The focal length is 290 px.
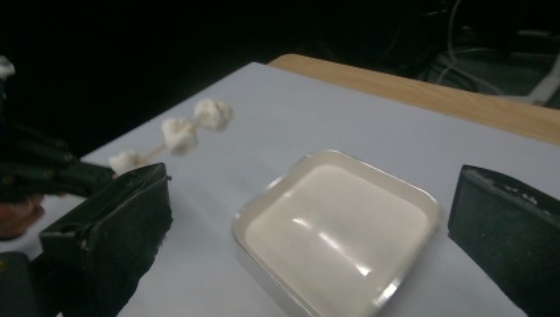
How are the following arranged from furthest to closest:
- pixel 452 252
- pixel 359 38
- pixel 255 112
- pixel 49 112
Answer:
pixel 359 38 → pixel 49 112 → pixel 255 112 → pixel 452 252

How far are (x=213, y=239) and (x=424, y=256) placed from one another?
0.195 m

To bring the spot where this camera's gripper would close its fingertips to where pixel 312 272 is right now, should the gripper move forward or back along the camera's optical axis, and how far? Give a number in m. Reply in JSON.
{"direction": "forward", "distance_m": 0.131}

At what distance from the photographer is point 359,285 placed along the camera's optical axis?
227mm

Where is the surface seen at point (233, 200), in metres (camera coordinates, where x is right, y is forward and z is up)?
(-0.053, 0.328, -0.048)

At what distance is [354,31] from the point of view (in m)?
1.365

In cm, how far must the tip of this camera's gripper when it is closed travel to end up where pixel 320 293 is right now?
15.7

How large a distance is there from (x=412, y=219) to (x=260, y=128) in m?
0.242

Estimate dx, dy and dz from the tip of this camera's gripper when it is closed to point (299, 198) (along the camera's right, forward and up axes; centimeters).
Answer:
(1.2, 19.5, -3.7)

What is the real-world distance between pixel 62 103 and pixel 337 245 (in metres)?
0.705

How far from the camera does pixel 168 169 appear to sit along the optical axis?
39.6 cm

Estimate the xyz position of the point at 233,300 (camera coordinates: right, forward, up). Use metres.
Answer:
(-0.039, 0.242, -0.120)

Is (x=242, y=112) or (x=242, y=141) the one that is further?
(x=242, y=112)

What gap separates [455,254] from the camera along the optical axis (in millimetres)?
232

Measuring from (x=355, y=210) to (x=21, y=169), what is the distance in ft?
0.915

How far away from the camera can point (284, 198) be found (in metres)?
0.311

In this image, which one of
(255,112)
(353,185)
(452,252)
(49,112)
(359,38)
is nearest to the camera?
(452,252)

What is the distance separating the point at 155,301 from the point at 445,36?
1.950 m

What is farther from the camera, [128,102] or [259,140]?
[128,102]

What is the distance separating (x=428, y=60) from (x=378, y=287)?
1.775m

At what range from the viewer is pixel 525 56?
5.112 ft

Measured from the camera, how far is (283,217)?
0.294 meters

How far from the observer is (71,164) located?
0.231 meters

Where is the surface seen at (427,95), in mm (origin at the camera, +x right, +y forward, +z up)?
(223, 432, 94)

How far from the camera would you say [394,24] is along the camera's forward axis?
4.741 ft

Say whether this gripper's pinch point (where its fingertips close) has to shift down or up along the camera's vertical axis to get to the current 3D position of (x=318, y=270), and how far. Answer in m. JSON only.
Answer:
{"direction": "down", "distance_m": 0.089}

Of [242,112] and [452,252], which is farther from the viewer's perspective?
[242,112]
